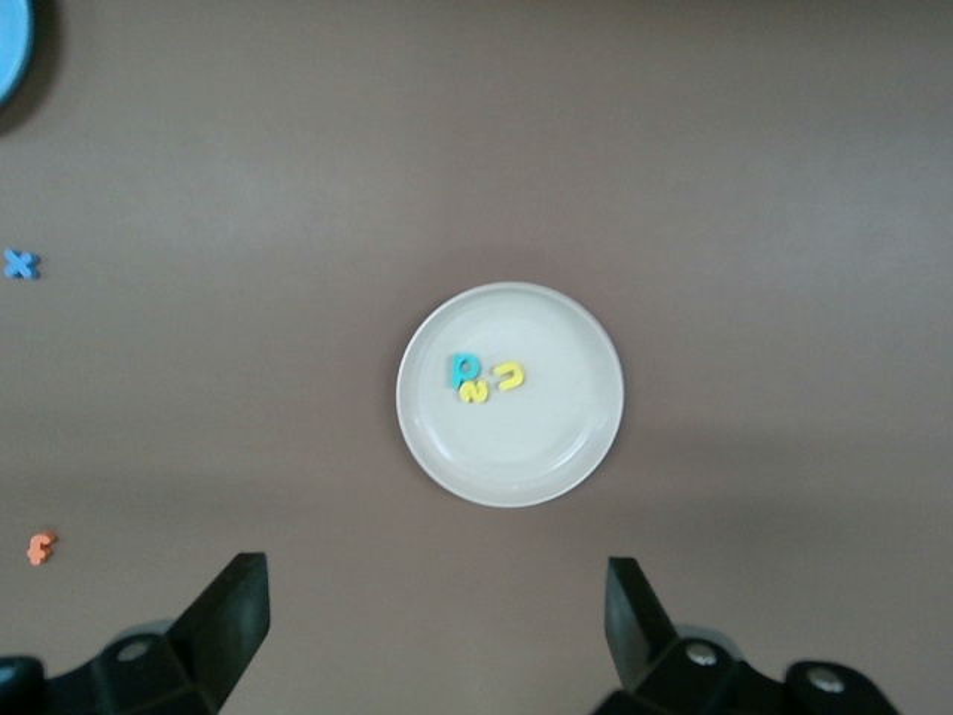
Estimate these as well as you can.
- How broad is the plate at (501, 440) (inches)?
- About 7.8 in.
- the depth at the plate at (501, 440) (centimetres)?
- About 52.8 cm.
